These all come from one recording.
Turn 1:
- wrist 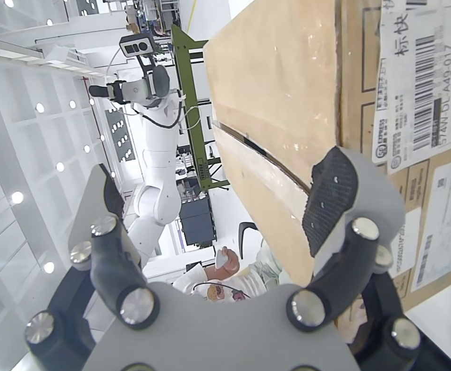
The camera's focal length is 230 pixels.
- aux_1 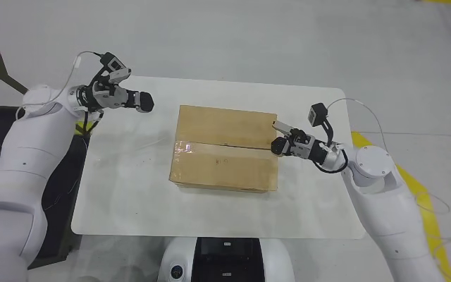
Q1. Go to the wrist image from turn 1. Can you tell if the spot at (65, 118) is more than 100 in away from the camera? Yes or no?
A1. yes

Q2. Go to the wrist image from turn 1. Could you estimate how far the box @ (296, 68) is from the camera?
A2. about 4.1 in

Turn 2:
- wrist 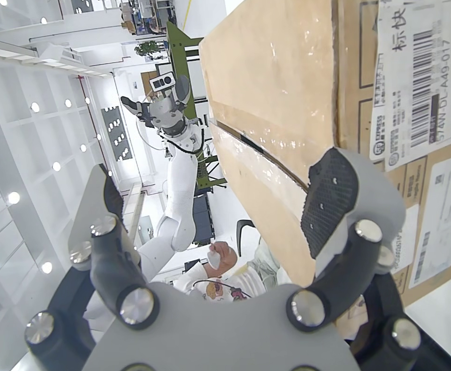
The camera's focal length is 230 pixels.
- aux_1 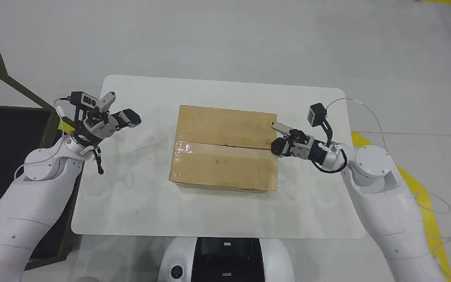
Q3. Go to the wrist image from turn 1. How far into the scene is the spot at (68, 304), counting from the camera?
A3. about 2.8 in

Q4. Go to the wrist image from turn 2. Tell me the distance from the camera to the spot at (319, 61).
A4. about 3.4 in

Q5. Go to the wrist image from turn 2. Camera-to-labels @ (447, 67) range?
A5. about 3.4 in

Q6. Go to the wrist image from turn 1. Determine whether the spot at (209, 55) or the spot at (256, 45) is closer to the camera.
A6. the spot at (256, 45)

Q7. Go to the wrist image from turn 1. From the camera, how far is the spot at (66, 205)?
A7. about 204.1 in

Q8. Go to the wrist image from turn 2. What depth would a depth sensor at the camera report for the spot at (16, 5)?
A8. about 151.2 in

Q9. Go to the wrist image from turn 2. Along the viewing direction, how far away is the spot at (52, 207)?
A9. about 191.2 in

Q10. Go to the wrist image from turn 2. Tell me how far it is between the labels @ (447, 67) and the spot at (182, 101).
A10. about 17.5 in

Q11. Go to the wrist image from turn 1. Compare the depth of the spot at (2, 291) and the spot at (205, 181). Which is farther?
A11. the spot at (2, 291)

